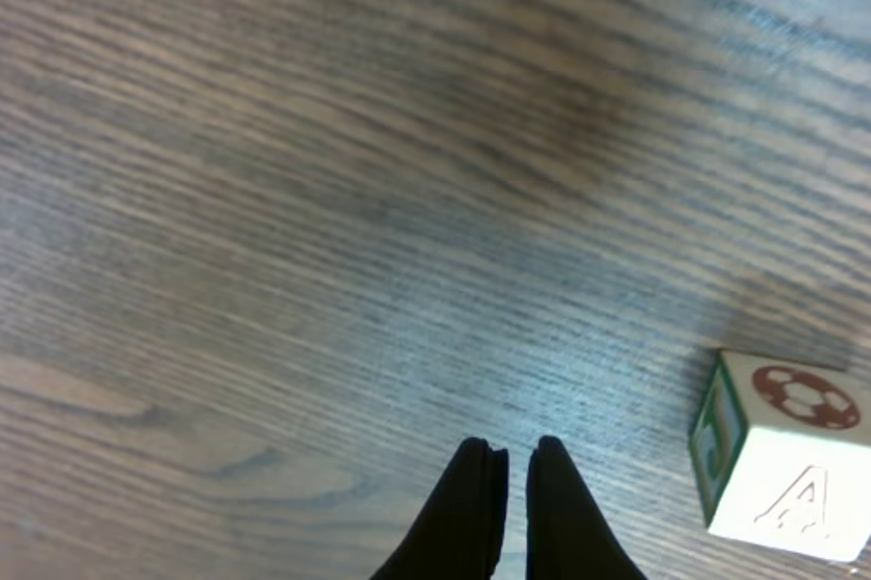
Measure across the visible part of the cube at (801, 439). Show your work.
Real span ≈ 4.1 cm
Endpoints: (778, 548), (817, 366)
Span in pixels = √((817 − 778)² + (548 − 366)²) = 186 px
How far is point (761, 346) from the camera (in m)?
0.131
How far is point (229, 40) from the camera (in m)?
0.121
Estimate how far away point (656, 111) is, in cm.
11.4
